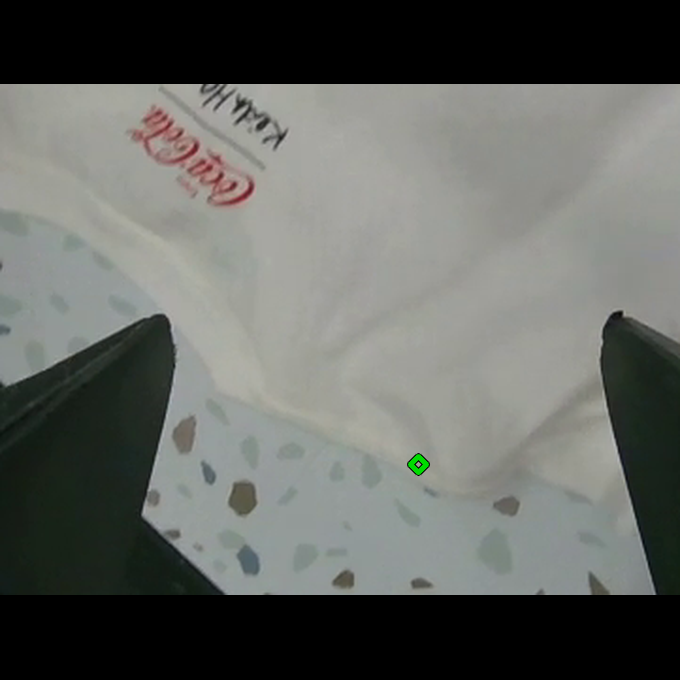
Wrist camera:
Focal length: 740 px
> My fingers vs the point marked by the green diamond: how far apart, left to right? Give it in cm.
1.3cm right
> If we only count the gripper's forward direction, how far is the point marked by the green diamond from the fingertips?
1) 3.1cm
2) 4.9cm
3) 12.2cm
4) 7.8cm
2
